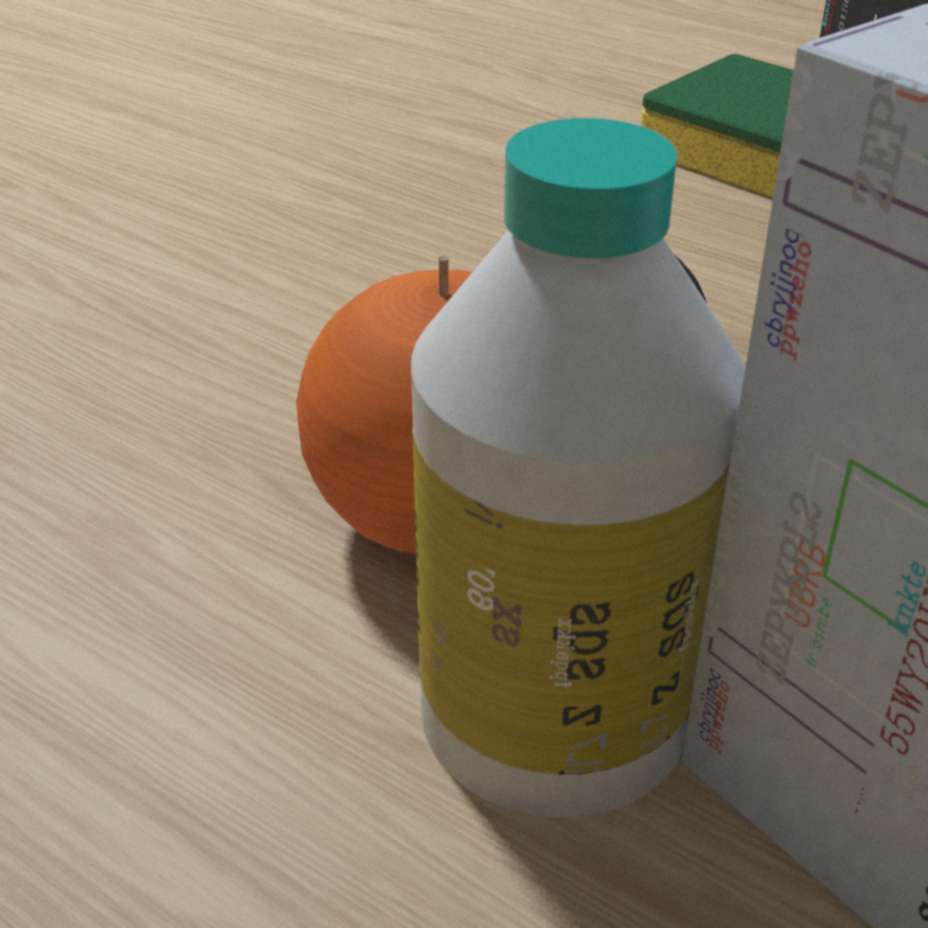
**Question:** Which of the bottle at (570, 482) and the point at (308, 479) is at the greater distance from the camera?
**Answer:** The point at (308, 479)

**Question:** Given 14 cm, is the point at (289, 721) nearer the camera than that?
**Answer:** No

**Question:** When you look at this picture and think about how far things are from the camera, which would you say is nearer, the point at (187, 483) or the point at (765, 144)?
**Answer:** The point at (187, 483)

